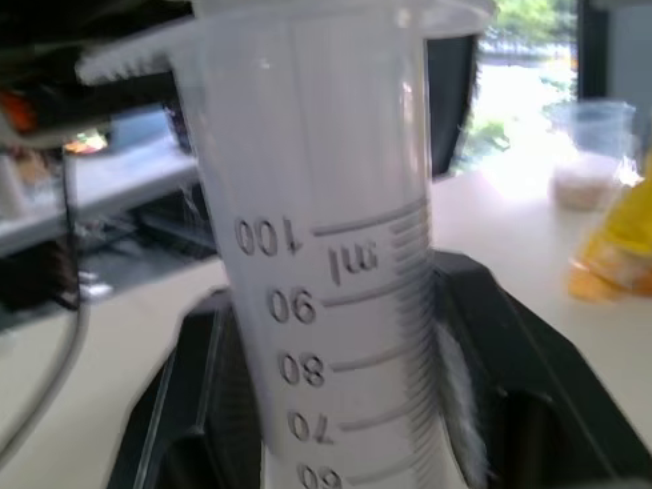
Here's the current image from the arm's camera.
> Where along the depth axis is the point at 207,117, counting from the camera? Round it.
7 cm
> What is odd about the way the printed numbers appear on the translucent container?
The numbers appear mirrored, reading backwards.
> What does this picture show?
A translucent plastic container with volume markings is positioned between black gripper fingers, with pale tables and a bright window in the blurry background.
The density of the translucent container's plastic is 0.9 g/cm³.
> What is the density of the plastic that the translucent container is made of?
The plastic's density is 0.9 g/cm³.
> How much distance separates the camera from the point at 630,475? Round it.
6 cm
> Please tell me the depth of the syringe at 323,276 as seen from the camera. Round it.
7 cm
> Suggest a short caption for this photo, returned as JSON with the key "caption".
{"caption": "A translucent graduated container between black gripper fingers"}
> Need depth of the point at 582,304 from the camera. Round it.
40 cm
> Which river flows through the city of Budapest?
The Danube
